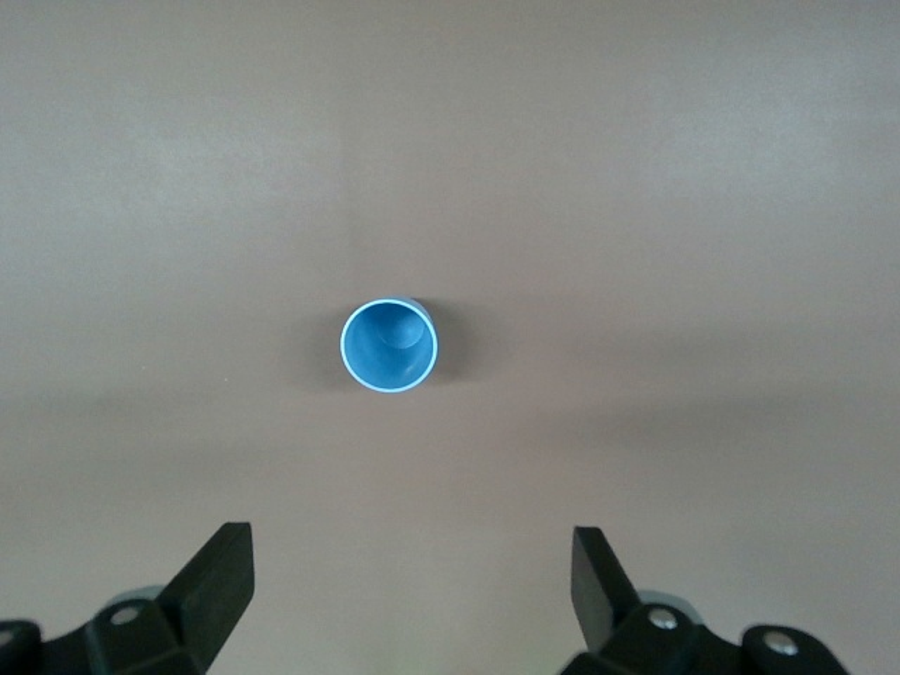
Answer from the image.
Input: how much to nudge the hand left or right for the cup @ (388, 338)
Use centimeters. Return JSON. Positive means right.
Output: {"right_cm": -5.1}
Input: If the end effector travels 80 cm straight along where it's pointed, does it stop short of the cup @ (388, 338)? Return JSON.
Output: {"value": false}
